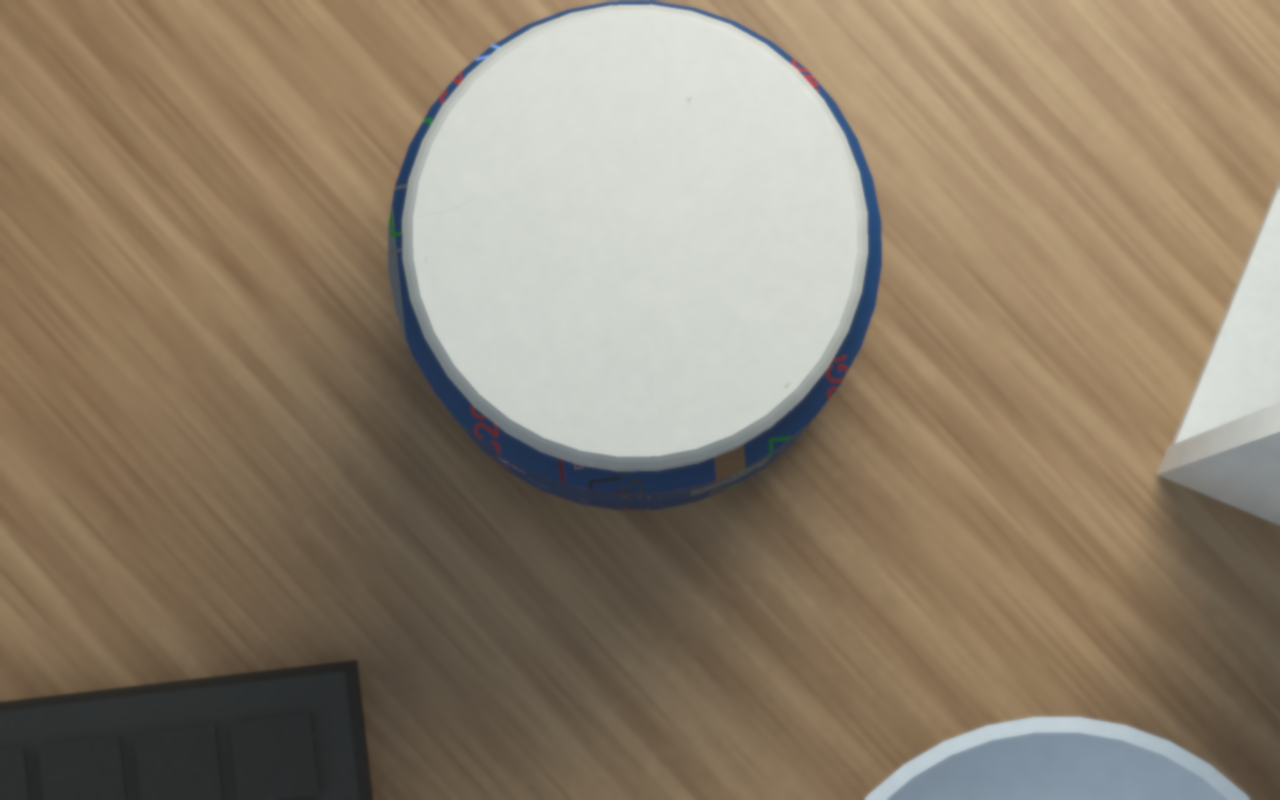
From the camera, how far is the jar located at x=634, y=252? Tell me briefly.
The jar located at x=634, y=252 is at a depth of 733 mm.
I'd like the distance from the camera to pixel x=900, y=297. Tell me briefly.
Pixel x=900, y=297 has a depth from the camera of 848 mm.
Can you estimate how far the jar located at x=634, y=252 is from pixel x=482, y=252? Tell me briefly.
The estimated distance from the jar located at x=634, y=252 to pixel x=482, y=252 is 27 mm.
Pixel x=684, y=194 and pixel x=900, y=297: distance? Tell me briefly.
Going straight from pixel x=684, y=194 to pixel x=900, y=297 covers 124 mm.
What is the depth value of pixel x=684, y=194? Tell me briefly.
Pixel x=684, y=194 is at a depth of 734 mm.
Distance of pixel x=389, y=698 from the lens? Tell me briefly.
The camera sees pixel x=389, y=698 at a depth of 843 mm.
